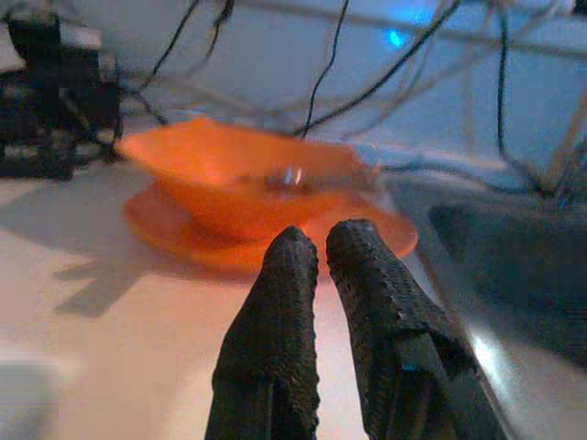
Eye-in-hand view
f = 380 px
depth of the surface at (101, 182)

Approximately 14 inches.

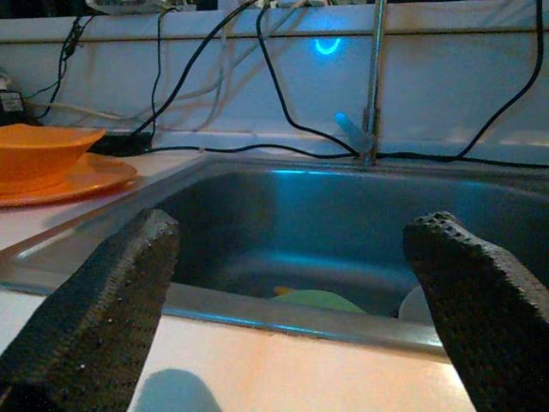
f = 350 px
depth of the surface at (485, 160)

Approximately 21 inches.

